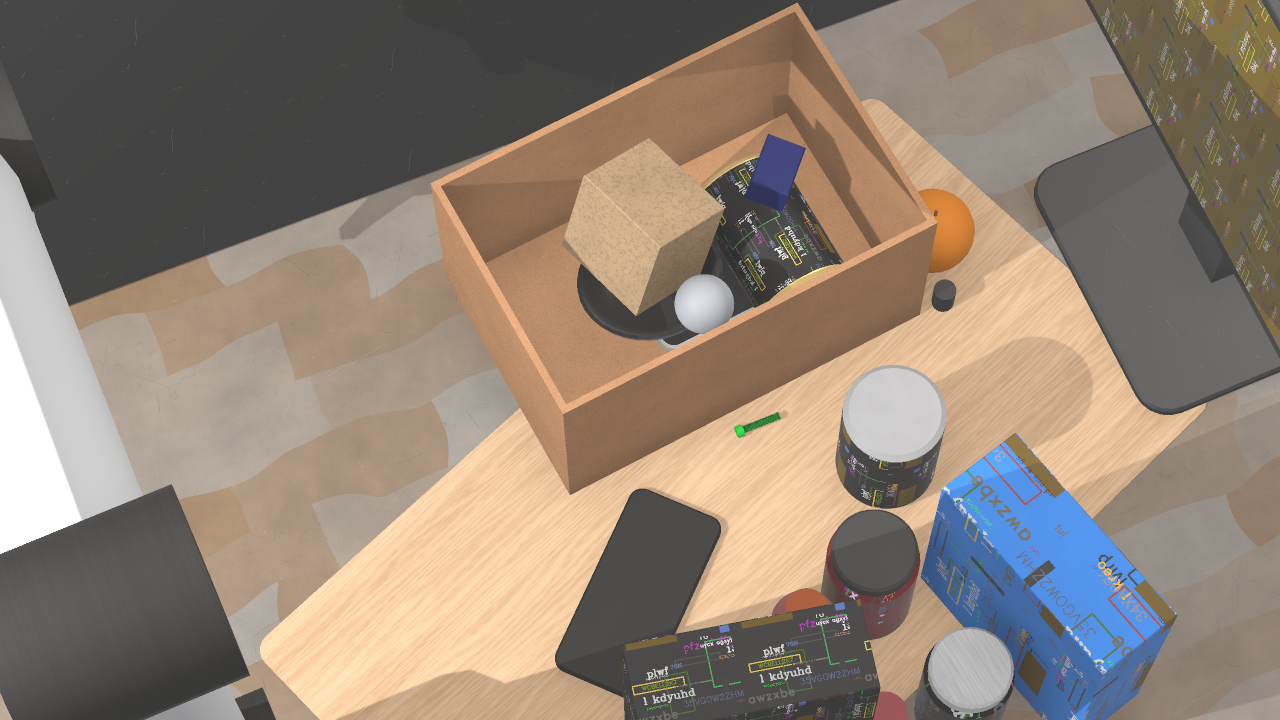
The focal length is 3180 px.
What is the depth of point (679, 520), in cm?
233.6
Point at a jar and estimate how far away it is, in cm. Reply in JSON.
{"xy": [873, 568], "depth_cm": 221.0}
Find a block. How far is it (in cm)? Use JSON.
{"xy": [775, 172], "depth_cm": 232.9}
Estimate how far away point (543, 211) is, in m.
2.390
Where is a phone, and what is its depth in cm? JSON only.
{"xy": [637, 586], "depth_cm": 231.8}
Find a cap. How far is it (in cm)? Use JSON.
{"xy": [943, 295], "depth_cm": 238.5}
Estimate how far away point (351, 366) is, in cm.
239.4
